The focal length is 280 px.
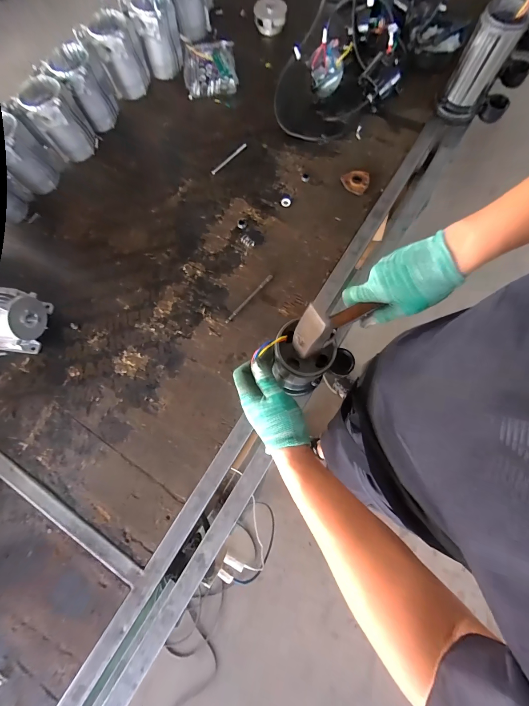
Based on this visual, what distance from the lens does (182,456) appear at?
1.848ft

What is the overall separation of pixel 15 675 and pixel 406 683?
65.0 cm

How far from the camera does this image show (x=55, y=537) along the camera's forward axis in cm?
53.1

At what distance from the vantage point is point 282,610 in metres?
1.132

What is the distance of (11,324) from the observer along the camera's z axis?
54.0 cm

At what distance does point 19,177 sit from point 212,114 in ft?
1.702

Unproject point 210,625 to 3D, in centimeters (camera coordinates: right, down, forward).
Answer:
(-21.3, 108.0, 112.1)

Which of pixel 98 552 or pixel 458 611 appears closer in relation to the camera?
pixel 458 611

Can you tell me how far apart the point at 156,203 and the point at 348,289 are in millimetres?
591

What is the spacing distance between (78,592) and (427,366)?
0.683 metres

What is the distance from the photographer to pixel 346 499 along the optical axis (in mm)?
338

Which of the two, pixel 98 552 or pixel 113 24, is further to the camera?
pixel 113 24

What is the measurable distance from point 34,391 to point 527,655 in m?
0.775

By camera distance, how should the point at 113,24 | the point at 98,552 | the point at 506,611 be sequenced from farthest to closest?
the point at 113,24
the point at 98,552
the point at 506,611

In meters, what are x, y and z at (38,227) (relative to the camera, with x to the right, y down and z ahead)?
(-0.569, -0.317, 0.705)

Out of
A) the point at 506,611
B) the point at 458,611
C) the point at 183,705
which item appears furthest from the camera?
the point at 183,705

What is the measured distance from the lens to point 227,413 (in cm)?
57.9

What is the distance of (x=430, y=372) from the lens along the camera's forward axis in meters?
0.285

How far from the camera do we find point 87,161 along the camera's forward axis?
749mm

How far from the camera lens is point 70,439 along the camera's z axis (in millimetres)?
573

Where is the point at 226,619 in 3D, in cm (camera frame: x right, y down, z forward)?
(-15.5, 106.2, 113.0)

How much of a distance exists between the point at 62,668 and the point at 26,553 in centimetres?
19.6

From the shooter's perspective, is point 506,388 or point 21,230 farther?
point 21,230
